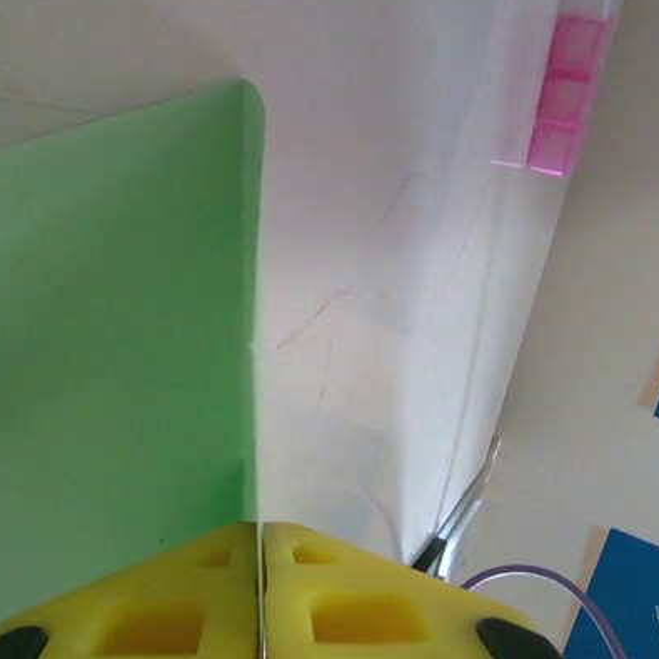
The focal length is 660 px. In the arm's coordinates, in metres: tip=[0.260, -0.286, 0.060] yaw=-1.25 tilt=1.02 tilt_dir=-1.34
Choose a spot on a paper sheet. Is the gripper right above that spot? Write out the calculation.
Paper sheet: pixel (17, 362)
Spot straight below the gripper: (48, 448)
Offset right in the image ≈ -0.002 m
Offset up in the image ≈ 0.020 m
Image right, in the arm's axes = (cos(yaw), sin(yaw)) = (cos(-1.25), sin(-1.25)) = (0.315, -0.949)
Image up, in the arm's axes = (-sin(yaw), cos(yaw)) = (0.949, 0.315)
Move = offset right × image right + offset up × image up = -0.002 × (0.315, -0.949) + 0.020 × (0.949, 0.315) = (0.018, 0.008) m
New position = tip + move = (0.260, -0.286) + (0.018, 0.008) = (0.278, -0.278) m
Distance to move = √(0.018² + 0.008²) = 0.01970 m
Lined up (within 0.02 m)? 0.01970 < 0.02, so yes
